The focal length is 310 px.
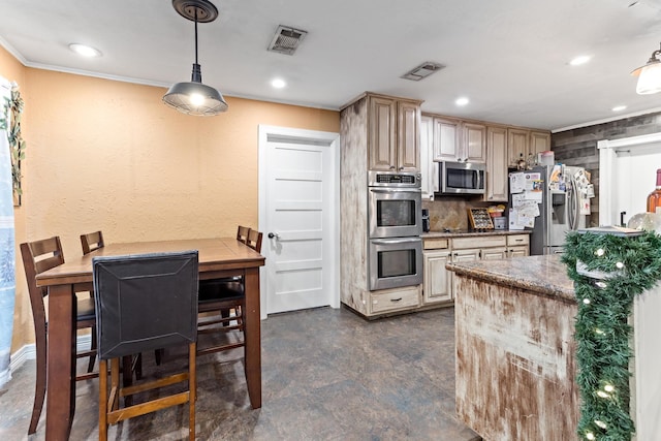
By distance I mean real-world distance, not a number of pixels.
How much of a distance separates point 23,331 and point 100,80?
7.41 feet

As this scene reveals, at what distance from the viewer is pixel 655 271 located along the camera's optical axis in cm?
82

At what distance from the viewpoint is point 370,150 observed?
331 centimetres

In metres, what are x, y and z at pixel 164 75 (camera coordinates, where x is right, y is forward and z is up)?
(-1.51, 2.83, 1.32)

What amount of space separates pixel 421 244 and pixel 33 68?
13.1ft

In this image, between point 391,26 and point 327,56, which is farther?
point 327,56

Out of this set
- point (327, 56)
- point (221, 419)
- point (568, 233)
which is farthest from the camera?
point (327, 56)

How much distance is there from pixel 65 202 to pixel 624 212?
635 centimetres

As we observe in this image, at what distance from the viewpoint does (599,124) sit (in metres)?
4.30

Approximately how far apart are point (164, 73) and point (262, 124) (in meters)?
1.02

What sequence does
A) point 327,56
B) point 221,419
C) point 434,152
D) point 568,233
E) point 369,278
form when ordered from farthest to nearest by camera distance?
point 434,152
point 369,278
point 327,56
point 221,419
point 568,233

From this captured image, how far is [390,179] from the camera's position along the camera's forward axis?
3.42 m

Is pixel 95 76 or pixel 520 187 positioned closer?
pixel 95 76

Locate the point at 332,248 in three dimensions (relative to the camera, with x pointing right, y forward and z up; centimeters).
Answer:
(2, 387, -35)

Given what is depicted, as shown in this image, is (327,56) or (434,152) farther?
(434,152)

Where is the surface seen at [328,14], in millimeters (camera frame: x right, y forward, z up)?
(-10, 1956, 1297)

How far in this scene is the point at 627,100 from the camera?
11.6 feet

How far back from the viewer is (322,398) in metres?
2.02

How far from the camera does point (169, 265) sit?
1.49 meters

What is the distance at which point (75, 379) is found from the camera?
1.60 m

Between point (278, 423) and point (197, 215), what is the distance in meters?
2.14

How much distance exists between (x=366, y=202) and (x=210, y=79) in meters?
1.94

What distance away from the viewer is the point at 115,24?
2.04 m
